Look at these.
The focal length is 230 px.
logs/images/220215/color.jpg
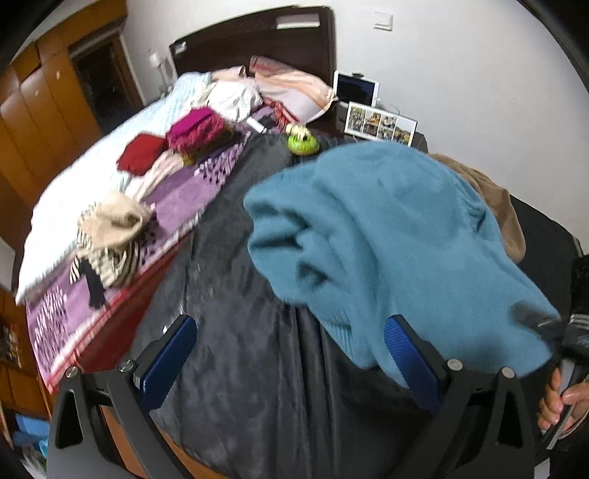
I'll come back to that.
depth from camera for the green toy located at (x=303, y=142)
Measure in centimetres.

It's 46.9cm away.

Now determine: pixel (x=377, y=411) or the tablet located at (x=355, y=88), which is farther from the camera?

The tablet located at (x=355, y=88) is farther.

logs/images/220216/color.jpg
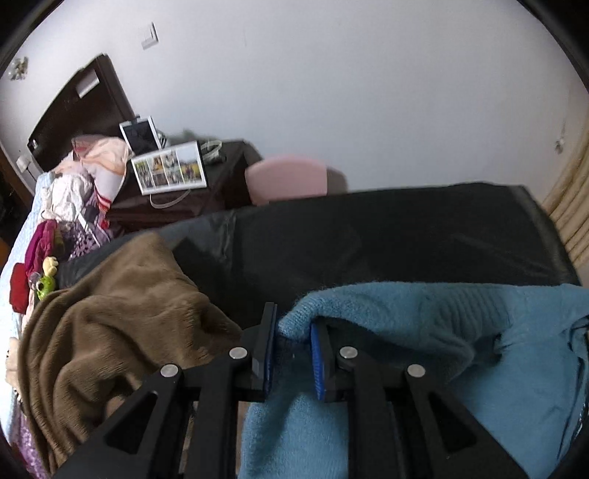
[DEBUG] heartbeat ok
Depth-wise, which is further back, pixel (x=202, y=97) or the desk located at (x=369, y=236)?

That would be pixel (x=202, y=97).

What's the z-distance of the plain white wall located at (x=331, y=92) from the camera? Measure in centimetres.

Roughly 58.6cm.

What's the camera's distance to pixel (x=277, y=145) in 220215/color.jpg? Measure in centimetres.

That's 51.8cm.

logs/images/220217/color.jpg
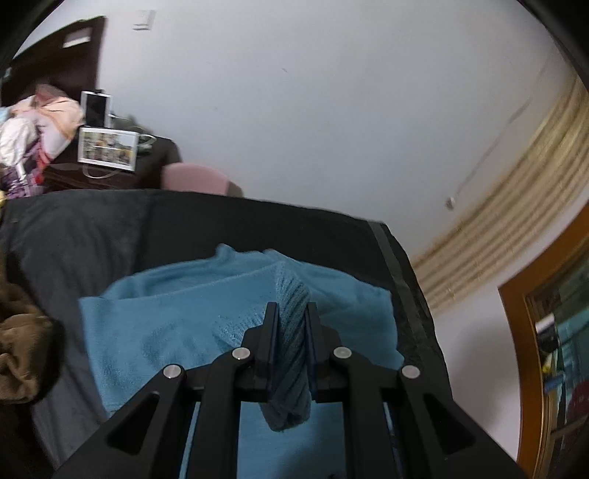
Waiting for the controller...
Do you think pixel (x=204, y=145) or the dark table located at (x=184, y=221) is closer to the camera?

The dark table located at (x=184, y=221) is closer to the camera.

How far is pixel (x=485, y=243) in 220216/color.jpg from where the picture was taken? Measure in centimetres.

The camera is 20.5cm from pixel (x=485, y=243) in 220216/color.jpg.

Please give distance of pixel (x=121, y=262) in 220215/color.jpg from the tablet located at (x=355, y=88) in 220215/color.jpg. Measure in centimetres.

About 117.2cm.

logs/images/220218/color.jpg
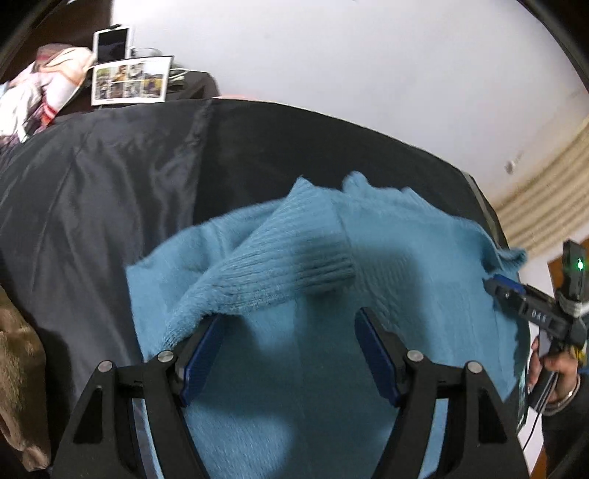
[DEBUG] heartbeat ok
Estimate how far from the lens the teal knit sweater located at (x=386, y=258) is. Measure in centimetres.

I'd estimate 17.5cm.

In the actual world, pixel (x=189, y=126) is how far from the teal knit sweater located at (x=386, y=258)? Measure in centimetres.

I'd say 23.5cm.

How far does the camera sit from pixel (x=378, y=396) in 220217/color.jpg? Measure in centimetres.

Close to 5.4cm.

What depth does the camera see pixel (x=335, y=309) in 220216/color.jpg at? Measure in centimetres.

I'd estimate 10.1cm.

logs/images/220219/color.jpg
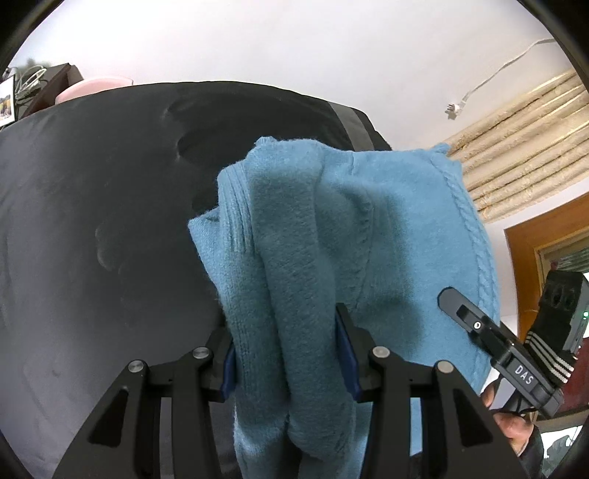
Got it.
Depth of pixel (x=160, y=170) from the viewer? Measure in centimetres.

It's 13.0cm away.

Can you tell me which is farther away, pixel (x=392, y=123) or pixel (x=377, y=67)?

Probably pixel (x=392, y=123).

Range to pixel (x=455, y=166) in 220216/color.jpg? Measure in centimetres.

The depth is 66.5cm.

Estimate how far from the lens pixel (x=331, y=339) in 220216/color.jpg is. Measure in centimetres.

Close to 8.9cm.

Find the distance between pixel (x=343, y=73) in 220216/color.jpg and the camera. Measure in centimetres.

About 51.9cm.

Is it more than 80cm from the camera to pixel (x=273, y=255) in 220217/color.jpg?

no

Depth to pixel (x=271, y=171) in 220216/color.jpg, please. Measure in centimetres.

About 81.8cm from the camera.

